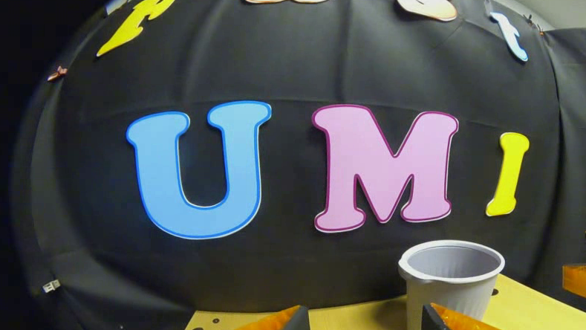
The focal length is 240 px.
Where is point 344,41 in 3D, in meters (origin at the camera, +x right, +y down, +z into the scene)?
(0.088, -0.313, 0.457)

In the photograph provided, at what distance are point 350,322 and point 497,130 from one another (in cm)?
75.2

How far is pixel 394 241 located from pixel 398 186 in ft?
0.500

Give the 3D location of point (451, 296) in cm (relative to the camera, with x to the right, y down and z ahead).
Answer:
(26.2, 25.8, 28.0)

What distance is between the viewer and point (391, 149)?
0.479m

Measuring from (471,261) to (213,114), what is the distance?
0.683 meters

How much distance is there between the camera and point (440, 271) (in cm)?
43.8

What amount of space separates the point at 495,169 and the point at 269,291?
708 millimetres

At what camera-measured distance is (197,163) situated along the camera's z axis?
1.539 feet

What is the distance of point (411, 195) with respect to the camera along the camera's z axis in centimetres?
48.4

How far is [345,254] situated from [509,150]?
0.595 m

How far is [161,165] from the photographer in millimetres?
461

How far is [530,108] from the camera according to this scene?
1.507ft

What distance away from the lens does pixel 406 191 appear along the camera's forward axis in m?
0.488

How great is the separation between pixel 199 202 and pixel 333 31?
1.630 ft

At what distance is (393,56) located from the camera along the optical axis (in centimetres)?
46.5

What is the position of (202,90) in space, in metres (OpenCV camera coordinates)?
(-0.193, -0.174, 0.443)

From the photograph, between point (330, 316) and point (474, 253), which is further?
point (330, 316)

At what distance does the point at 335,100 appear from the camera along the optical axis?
464 millimetres
